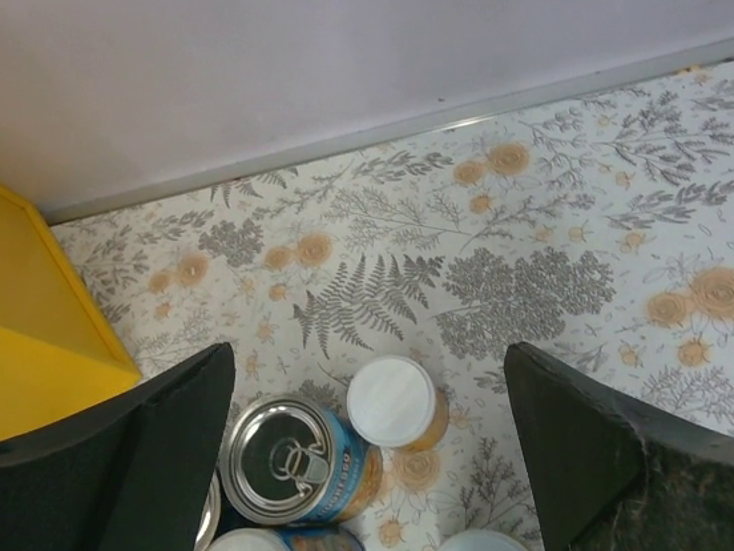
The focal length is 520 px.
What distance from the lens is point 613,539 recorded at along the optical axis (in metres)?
0.083

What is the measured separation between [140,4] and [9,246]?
29.6cm

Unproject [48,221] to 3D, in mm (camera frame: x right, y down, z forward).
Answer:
(-427, -72, 698)

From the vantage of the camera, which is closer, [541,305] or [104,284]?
[541,305]

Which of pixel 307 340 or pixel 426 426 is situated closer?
pixel 426 426

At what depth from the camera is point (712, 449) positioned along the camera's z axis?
0.072m

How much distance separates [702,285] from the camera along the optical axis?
1.354 feet

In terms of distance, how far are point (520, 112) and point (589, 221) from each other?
145mm

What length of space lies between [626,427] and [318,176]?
0.526 meters

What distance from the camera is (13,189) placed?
0.663m

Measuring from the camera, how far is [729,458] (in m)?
0.065

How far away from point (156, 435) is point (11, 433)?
481mm

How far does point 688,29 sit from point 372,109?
0.319 meters

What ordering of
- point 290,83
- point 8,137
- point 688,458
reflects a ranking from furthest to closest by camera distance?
1. point 8,137
2. point 290,83
3. point 688,458

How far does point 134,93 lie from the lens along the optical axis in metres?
0.535

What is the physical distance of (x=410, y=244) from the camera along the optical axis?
1.677 ft

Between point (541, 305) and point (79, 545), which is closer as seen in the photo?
point (79, 545)

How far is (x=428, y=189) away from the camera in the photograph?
0.531 m

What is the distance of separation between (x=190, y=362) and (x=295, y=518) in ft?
0.793

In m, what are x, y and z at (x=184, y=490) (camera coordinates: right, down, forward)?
(-0.038, 0.045, 0.108)

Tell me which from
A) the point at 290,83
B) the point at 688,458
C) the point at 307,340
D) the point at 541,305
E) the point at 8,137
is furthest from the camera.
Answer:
the point at 8,137

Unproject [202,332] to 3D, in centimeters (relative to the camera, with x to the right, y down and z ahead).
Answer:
(-17.1, 5.9, 54.3)

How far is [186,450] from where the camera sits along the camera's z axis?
109 mm
